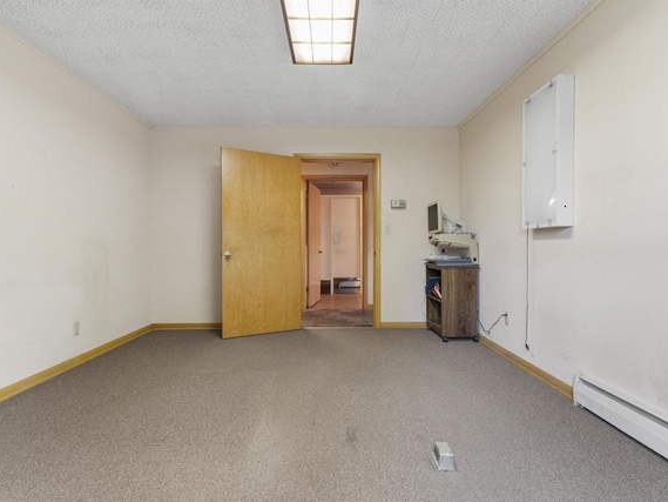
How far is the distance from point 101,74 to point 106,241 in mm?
1422

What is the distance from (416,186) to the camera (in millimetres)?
3629

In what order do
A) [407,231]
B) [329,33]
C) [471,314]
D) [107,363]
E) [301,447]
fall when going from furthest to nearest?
[407,231] > [471,314] > [107,363] > [329,33] > [301,447]

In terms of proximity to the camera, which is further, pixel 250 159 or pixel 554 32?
pixel 250 159

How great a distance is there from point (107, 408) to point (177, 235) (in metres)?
2.17

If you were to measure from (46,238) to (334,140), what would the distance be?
9.19 ft

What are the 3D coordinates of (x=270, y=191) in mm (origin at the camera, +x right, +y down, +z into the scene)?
(-721, -681, 3451)

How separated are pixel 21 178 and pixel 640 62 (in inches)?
145

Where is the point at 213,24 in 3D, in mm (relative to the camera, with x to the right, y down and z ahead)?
(-765, -1433, 1921)

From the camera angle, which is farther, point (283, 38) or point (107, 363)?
point (107, 363)

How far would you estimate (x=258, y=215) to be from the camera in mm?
3401

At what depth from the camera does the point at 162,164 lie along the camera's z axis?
11.7ft

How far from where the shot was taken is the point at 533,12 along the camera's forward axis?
5.94 feet

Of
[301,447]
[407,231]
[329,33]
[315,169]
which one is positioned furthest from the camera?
[315,169]

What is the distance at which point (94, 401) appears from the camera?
189 centimetres

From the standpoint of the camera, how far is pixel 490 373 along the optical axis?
2284 mm

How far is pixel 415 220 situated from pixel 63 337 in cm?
349

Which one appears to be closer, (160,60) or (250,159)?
(160,60)

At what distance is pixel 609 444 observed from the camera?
144cm

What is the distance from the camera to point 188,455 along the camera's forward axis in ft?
4.53

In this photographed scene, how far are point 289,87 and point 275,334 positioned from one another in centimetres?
250

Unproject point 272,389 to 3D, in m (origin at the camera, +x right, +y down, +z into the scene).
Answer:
(-0.41, 0.93, 2.04)

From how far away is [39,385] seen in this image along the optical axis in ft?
6.95
